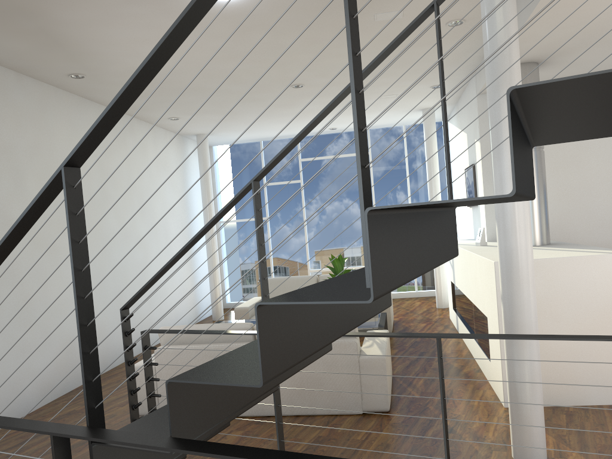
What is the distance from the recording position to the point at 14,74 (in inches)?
148

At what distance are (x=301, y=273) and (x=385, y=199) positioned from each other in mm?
1607

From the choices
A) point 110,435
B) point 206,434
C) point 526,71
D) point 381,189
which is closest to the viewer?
point 110,435

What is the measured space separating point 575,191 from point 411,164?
302cm

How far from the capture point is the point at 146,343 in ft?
8.19

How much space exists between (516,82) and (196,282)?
531cm

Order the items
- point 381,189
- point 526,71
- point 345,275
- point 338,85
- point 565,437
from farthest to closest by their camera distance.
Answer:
point 381,189
point 338,85
point 526,71
point 565,437
point 345,275

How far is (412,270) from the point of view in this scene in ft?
3.94

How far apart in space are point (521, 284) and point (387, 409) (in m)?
1.20

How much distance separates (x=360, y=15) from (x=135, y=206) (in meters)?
3.15

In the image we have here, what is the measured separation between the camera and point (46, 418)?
3.53 meters

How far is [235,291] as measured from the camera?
7894 mm

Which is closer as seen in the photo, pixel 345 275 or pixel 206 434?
pixel 345 275

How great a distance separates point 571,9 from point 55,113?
12.1 ft

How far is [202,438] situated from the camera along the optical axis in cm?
165

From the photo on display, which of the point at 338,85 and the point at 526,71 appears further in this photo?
the point at 338,85

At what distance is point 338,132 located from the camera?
749cm

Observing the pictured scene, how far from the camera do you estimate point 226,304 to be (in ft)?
25.8

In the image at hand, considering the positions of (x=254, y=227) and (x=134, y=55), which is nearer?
(x=134, y=55)

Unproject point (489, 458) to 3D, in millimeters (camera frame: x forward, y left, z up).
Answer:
(2438, -846, -991)

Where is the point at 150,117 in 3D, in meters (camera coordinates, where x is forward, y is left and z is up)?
(5.59, 1.64, 1.33)

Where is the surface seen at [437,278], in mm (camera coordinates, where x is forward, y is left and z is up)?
(6402, -1585, -421)

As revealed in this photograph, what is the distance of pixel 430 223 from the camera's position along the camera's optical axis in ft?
4.61
